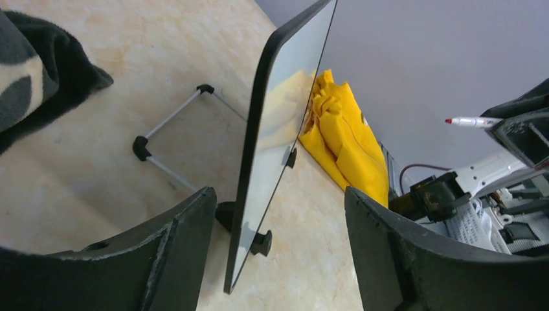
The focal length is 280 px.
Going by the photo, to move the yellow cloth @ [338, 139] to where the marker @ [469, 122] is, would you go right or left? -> Right
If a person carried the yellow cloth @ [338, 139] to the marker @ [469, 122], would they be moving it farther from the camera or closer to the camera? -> Closer
